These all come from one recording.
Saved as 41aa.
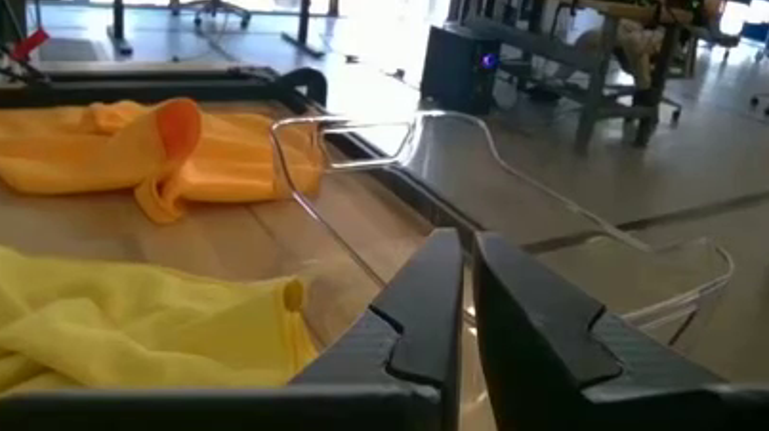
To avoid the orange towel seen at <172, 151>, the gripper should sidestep right.
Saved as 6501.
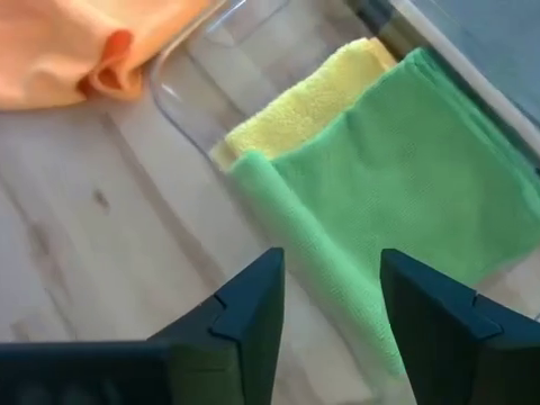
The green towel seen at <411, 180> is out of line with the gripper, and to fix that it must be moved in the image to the left.
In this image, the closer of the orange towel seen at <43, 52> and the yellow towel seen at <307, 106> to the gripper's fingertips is the yellow towel.
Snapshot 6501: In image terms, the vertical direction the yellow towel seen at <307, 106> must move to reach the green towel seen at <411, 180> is down.
